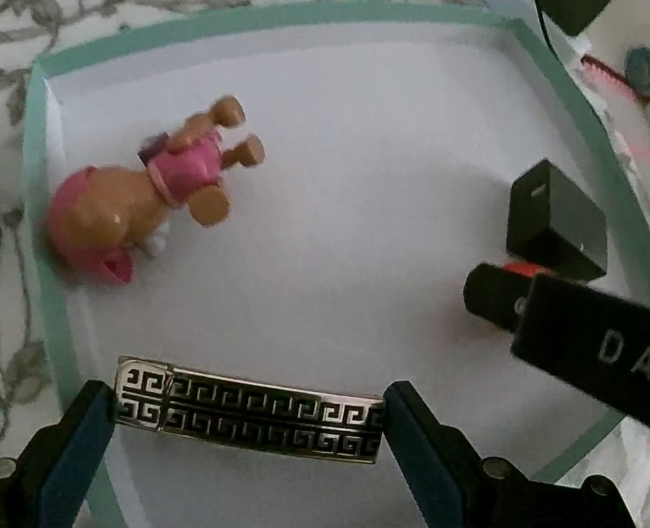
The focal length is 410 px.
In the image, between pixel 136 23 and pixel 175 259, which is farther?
pixel 136 23

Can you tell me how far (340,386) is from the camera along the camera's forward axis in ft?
0.47

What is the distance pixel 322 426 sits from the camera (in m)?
0.10

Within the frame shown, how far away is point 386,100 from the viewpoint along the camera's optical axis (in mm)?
193

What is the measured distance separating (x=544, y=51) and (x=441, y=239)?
0.560 feet

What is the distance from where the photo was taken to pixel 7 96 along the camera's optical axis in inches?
5.88

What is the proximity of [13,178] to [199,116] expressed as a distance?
0.10 meters

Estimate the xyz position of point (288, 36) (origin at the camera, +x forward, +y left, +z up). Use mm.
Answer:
(181, 14, 114)

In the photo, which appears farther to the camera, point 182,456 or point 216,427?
point 182,456

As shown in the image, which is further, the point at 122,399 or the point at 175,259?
the point at 175,259

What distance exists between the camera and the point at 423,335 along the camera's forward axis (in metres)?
0.16

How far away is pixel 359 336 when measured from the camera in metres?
0.15

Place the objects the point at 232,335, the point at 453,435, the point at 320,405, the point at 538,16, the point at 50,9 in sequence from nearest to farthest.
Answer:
the point at 453,435
the point at 320,405
the point at 232,335
the point at 50,9
the point at 538,16

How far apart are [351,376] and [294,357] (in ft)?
0.07

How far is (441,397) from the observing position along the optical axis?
15.3 centimetres

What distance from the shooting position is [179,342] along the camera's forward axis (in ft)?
0.44

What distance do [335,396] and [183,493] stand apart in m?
0.07

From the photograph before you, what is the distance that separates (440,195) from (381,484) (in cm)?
12.5

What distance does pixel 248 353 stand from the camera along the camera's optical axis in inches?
5.51

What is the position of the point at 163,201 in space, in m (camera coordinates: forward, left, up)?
(0.119, 0.050, 0.020)

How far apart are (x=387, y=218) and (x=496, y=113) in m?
0.11

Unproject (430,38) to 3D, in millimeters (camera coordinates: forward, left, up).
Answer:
(213, -69, 133)

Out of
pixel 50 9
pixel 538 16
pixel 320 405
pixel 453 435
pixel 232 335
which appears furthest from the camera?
pixel 538 16
